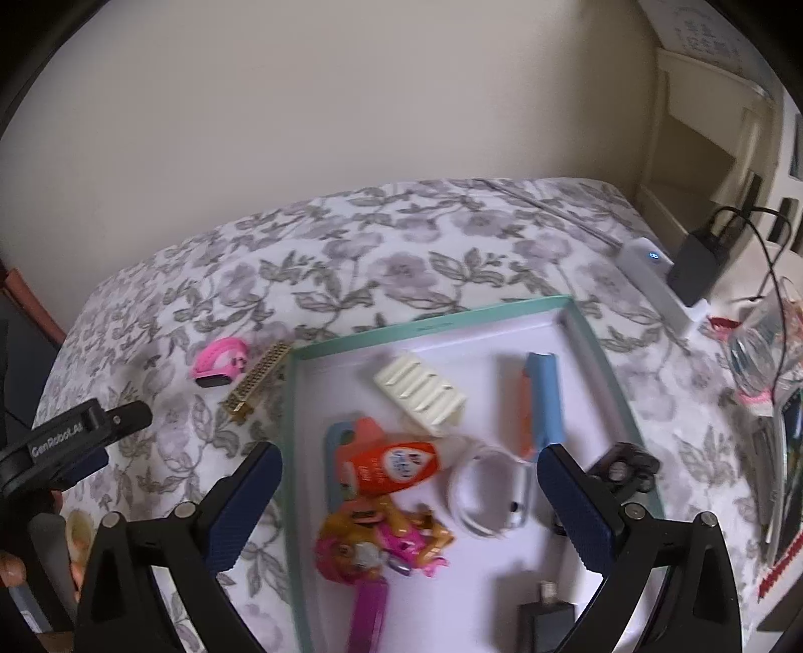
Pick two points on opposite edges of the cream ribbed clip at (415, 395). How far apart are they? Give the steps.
True size ~ 2.9 cm
Endpoints: (403, 410), (437, 373)
Size in pixels = sqrt((437 - 403)**2 + (410 - 373)**2) = 50 px
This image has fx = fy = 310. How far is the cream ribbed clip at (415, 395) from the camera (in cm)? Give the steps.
Depth = focal length * true size / size in pixels = 310 * 2.9 / 50 = 18.0 cm
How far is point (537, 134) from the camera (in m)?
0.344
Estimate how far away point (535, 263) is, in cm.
28.4
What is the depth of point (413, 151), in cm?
38.3
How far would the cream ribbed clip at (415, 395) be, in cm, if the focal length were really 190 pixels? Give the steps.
Depth = focal length * true size / size in pixels = 190 * 2.9 / 50 = 11.0 cm
